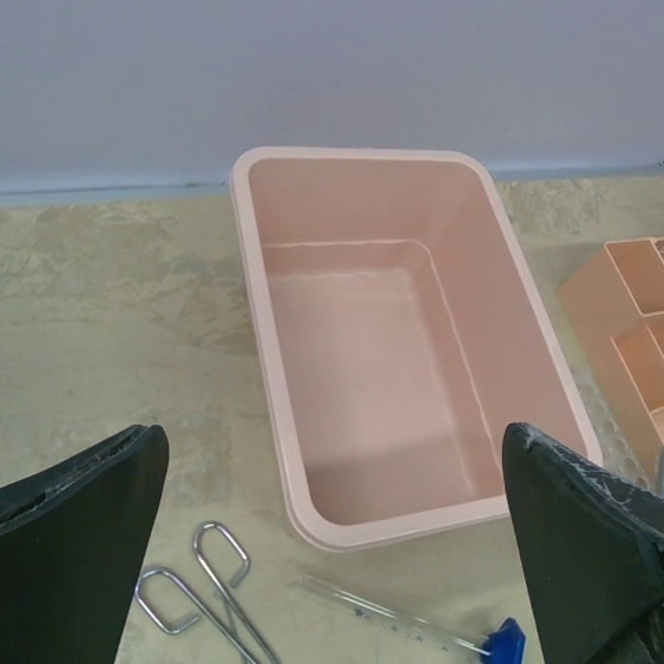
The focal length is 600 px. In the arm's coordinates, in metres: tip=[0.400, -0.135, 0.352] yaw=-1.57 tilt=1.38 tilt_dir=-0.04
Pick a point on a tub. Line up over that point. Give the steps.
Tub: pixel (408, 346)
Going straight down, the gripper lands at: (230, 605)
Offset right in the image ≈ 0.138 m
Offset up in the image ≈ 0.229 m
Image right, in the arm's axes = (cos(yaw), sin(yaw)) = (cos(-1.57), sin(-1.57)) = (0.001, -1.000)
Image up, in the arm's axes = (-sin(yaw), cos(yaw)) = (1.000, 0.001)
Move = offset right × image right + offset up × image up = 0.138 × (0.001, -1.000) + 0.229 × (1.000, 0.001) = (0.229, -0.138) m
New position = tip + move = (0.400, -0.135) + (0.229, -0.138) = (0.629, -0.273) m
Distance to move = √(0.229² + (-0.138)²) = 0.267 m
Lined up already (within 0.02 m)? 0.267 ≥ 0.02, so no
